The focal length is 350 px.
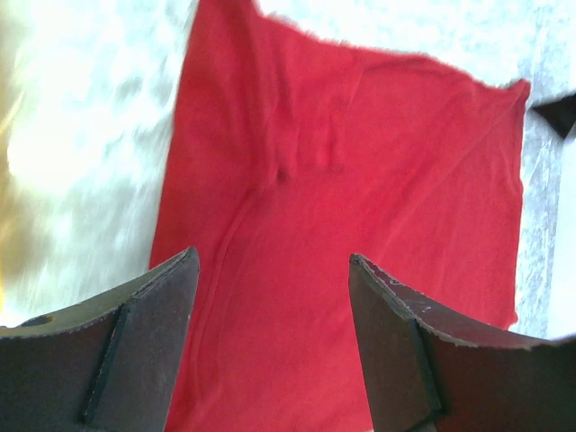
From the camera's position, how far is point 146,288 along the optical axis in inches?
3.96

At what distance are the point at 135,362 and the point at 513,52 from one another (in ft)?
2.107

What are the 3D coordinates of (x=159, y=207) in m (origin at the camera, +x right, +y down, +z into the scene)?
(-0.095, -0.008, 0.262)

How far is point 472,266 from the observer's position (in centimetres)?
50.4

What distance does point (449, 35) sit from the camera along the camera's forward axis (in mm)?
436

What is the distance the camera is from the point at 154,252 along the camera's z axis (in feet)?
0.861

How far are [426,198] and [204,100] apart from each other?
291 mm

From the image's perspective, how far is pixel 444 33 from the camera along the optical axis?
430 mm

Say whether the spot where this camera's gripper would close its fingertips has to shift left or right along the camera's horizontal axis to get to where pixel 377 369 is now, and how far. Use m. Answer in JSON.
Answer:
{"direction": "right", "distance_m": 0.033}

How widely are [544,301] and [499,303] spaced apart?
182 millimetres

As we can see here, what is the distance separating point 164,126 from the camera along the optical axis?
261 millimetres

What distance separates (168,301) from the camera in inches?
4.47

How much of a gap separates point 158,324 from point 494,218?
0.547 m

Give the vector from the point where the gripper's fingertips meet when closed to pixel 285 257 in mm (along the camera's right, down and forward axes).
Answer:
(5, 19, 176)

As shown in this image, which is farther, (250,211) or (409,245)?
(409,245)

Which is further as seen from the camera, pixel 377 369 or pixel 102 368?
pixel 377 369

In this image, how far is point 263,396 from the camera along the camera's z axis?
1.067 ft

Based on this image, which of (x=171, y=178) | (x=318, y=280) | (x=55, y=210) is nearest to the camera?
(x=55, y=210)

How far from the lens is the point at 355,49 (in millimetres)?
349

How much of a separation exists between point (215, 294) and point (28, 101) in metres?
0.185

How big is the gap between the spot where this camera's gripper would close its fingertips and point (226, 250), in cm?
15.0

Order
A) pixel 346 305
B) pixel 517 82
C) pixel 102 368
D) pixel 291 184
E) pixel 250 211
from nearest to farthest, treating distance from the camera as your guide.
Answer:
pixel 102 368 < pixel 250 211 < pixel 291 184 < pixel 346 305 < pixel 517 82

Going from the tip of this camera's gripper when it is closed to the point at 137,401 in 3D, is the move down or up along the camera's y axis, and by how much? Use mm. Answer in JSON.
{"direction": "down", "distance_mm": 31}

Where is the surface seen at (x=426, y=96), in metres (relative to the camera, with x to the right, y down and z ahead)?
(0.165, -0.144, 0.414)

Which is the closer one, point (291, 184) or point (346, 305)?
point (291, 184)

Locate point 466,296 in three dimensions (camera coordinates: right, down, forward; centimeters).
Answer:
(25.9, 11.3, 50.3)

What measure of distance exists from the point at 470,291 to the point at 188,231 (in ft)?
1.399
